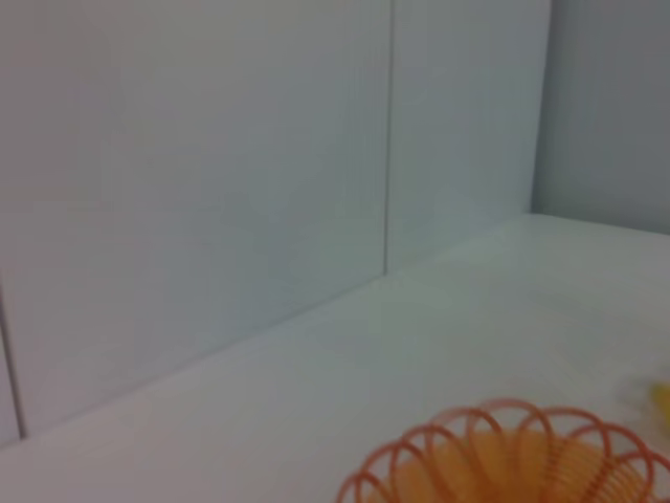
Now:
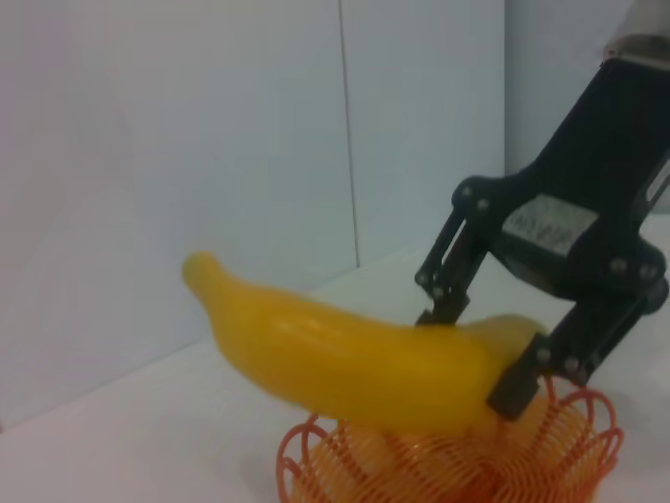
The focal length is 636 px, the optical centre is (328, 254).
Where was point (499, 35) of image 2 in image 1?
[542, 41]
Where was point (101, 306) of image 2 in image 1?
[134, 312]
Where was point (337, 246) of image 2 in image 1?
[367, 254]
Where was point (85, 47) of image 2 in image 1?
[138, 45]
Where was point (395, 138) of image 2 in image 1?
[432, 145]
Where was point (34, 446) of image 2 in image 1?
[62, 457]
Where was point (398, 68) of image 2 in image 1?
[441, 73]
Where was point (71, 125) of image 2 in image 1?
[118, 126]
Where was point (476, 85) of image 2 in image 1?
[515, 92]
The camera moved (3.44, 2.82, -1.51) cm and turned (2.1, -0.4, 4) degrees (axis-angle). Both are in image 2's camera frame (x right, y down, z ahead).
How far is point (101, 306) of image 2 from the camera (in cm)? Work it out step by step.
In image 1: (134, 312)
Lens distortion: small
Without the rotation = (134, 312) rotated by (-2.1, 0.4, -4) degrees = (143, 349)
Shift in y = 349 - 306 = 43 px
Pixels from centre = 349 - 254 = 95 px
Depth = (focal length * move down - pixels from centre * move ahead) / shift = (636 * 2.82 - 95 * (-1.51)) / 43 = (1793.52 - (-143.45)) / 43 = 1936.97 / 43 = 45.0 cm
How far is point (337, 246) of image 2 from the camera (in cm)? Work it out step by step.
In image 1: (367, 254)
Lens distortion: small
Without the rotation = (367, 254) rotated by (-2.1, 0.4, -4) degrees = (372, 274)
Shift in x = 372 - 337 = 35 px
Pixels from centre = 372 - 328 = 44 px
Depth = (focal length * move right - pixels from centre * move ahead) / shift = (636 * 3.44 - 44 * (-1.51)) / 35 = (2187.84 - (-66.44)) / 35 = 2254.28 / 35 = 64.4 cm
